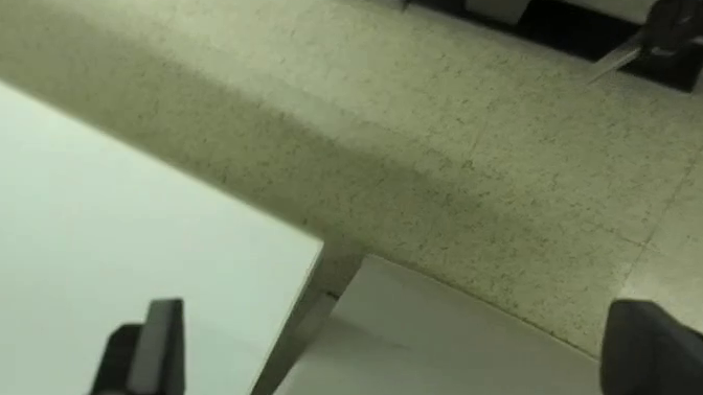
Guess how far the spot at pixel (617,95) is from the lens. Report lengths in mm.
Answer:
1420 mm
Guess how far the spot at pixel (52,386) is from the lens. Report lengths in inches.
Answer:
30.1 in
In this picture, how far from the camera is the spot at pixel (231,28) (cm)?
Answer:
154.3 cm
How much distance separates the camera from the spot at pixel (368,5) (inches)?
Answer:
58.6 in
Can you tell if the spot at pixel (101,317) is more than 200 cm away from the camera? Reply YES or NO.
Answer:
NO
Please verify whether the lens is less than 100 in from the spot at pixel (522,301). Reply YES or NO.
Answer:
YES
